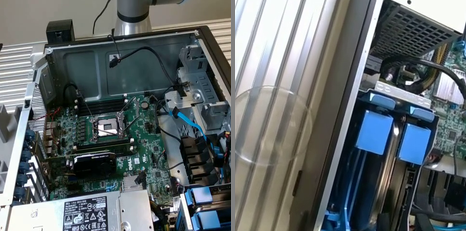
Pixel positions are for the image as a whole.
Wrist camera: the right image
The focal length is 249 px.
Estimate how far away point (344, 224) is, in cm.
18.1
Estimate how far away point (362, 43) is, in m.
0.152
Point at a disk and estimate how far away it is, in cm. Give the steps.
Location: (268, 125)
Edges: (262, 87), (273, 164)
Apparent size = √((273 − 262)² + (164 − 87)²) = 78 px
Actual size ≈ 9.3 cm
Depth = focal length × actual size / apparent size = 249 × 9.3 / 78 = 29.7 cm
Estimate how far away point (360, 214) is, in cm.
19.2
